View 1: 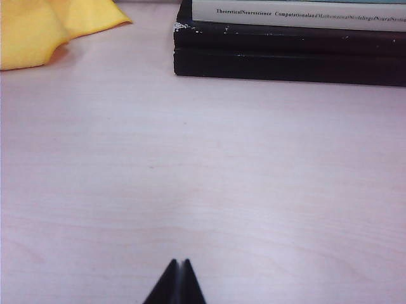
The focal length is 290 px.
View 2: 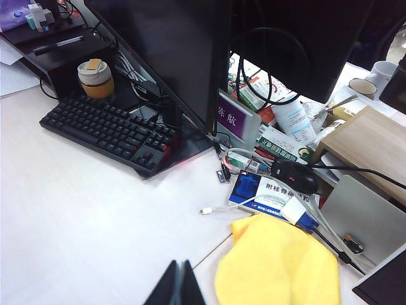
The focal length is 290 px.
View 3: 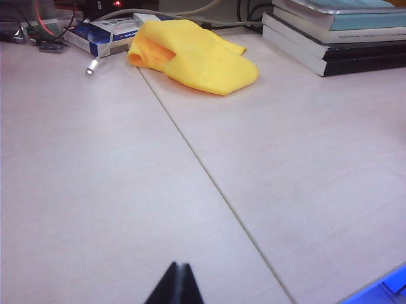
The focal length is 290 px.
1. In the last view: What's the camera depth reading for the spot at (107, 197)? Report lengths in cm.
27.2cm.
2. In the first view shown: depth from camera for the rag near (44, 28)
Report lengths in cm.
35.5cm.
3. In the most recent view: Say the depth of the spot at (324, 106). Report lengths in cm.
46.0cm.
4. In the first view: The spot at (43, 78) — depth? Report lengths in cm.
32.6cm.
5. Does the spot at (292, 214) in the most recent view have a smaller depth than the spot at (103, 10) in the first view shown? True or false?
True.
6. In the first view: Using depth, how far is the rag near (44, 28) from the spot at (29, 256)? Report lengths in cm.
29.1cm.
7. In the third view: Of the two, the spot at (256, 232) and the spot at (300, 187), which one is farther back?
The spot at (300, 187).
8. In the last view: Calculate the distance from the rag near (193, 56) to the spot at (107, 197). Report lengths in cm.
26.7cm.
